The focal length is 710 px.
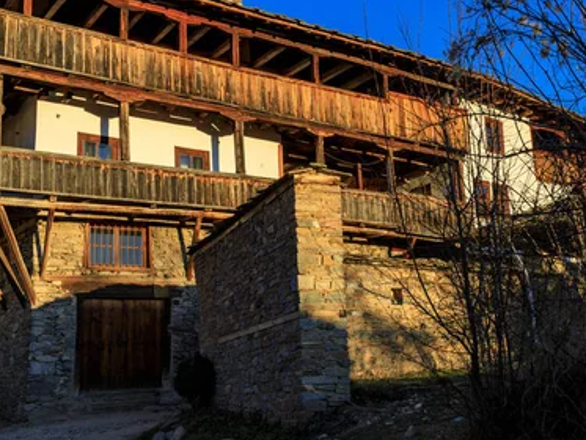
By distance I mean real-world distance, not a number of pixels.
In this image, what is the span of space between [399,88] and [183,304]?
8516mm

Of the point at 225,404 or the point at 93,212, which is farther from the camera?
the point at 93,212

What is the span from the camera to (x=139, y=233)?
15.8m

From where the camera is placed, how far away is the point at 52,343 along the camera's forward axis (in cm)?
1458

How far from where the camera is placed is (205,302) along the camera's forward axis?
39.4 feet

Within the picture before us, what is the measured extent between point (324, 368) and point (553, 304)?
4.08 m

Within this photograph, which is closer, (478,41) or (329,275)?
(478,41)

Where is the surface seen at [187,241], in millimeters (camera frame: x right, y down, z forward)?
(-2334, 464, 15995)

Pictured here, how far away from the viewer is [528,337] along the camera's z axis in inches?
169

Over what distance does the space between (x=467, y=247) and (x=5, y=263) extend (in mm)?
11733

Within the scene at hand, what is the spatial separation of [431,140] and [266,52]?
1457 centimetres

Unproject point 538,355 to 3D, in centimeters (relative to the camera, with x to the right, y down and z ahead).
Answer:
(144, 80, 415)

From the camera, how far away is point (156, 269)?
618 inches

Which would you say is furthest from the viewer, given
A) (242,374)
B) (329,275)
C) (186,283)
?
(186,283)

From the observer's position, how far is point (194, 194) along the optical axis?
49.8 ft

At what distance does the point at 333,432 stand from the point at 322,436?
0.13 metres

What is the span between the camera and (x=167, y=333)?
1581 cm

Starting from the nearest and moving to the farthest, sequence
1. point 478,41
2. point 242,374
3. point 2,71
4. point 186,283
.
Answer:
point 478,41 → point 242,374 → point 2,71 → point 186,283

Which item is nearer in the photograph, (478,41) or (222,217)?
(478,41)

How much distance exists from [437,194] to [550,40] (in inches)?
89.9

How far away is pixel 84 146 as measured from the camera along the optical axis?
50.6 feet

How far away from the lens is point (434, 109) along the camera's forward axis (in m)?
4.37

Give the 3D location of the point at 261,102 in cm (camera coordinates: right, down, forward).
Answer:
(-73, -273, 1652)
